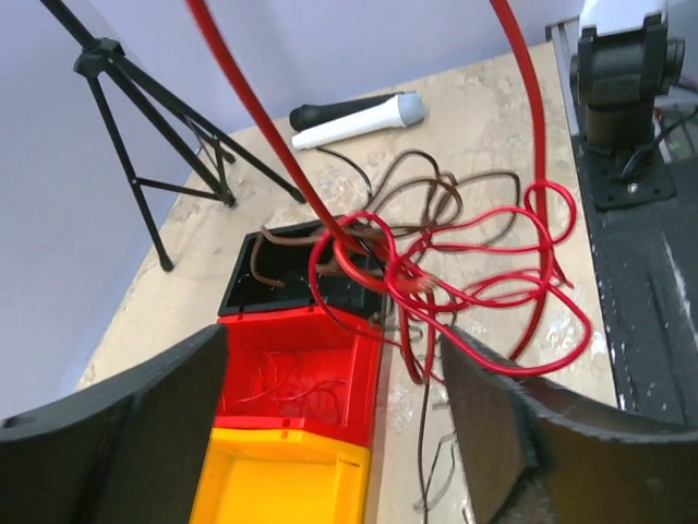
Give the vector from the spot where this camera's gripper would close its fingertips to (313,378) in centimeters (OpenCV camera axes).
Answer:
(-3.9, 10.0, 32.1)

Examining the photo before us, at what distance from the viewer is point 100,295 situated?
0.715 metres

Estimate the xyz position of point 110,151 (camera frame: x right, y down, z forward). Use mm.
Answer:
(-446, -208, 765)

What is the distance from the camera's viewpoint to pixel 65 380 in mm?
644

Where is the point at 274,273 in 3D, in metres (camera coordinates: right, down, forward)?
(-0.107, 0.010, 0.558)

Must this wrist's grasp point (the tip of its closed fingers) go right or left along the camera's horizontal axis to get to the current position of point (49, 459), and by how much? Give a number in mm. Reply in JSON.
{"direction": "left", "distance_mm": 36}

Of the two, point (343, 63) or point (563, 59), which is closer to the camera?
point (563, 59)

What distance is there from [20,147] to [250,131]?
395mm

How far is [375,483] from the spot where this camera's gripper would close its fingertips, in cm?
29.0

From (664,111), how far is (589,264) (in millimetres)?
221

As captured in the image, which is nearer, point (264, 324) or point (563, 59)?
point (264, 324)

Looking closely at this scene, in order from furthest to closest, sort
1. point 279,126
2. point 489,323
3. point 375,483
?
1. point 279,126
2. point 489,323
3. point 375,483

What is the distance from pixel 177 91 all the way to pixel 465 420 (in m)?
0.962

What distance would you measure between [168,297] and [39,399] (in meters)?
0.228

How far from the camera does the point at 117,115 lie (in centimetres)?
78.5

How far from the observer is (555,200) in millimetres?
477

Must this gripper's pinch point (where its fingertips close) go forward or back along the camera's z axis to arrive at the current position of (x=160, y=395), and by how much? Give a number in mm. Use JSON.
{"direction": "back", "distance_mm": 53}

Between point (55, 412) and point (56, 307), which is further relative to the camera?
point (56, 307)

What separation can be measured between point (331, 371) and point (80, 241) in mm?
512

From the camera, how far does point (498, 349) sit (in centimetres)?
40.6

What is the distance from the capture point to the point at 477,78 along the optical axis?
26.58 inches

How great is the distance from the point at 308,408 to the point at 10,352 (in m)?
0.460

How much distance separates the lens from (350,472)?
14.08 inches

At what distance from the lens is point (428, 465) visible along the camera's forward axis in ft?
1.219

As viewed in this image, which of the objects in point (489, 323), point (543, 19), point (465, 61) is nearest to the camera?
point (489, 323)

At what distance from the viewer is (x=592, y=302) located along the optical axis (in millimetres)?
396

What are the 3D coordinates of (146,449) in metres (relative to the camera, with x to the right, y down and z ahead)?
(-0.044, 0.039, 0.089)
